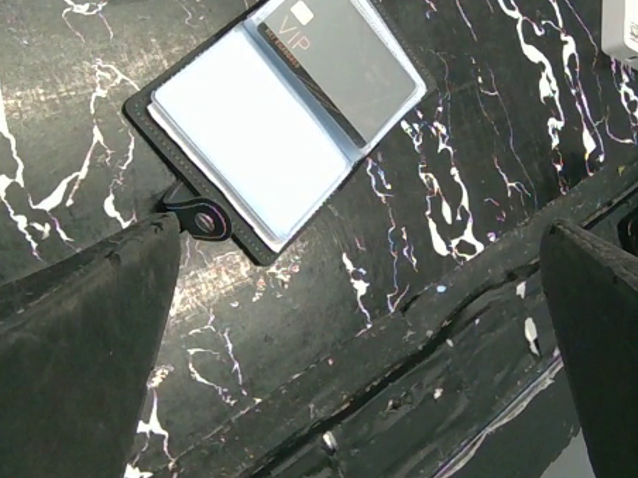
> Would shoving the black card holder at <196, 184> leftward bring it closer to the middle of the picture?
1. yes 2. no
2
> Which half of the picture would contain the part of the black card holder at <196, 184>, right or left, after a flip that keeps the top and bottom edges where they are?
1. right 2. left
1
